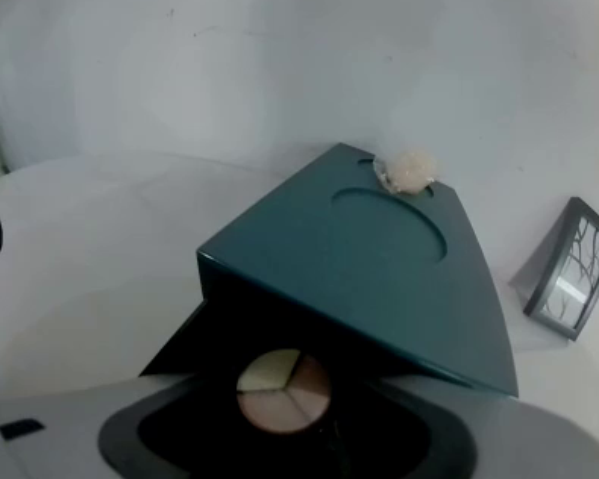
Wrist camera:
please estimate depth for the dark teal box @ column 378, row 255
11.3 cm

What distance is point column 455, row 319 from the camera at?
9.0 cm

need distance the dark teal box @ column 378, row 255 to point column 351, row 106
20.5 cm

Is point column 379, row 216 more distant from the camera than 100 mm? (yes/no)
yes

